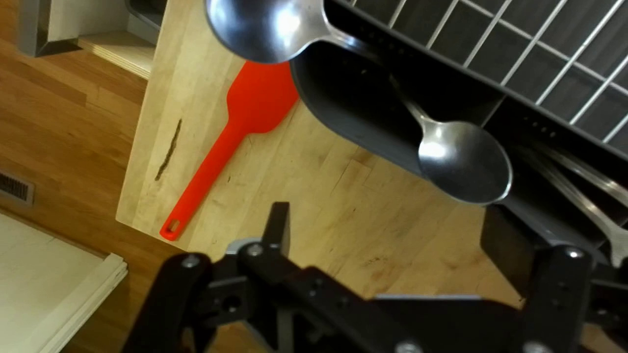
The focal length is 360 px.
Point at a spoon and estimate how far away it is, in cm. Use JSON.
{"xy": [465, 164], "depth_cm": 16.6}
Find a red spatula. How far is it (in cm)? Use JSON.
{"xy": [262, 96], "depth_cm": 32.8}
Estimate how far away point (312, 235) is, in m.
0.399
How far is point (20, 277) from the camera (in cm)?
145.5
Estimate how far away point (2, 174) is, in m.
1.566
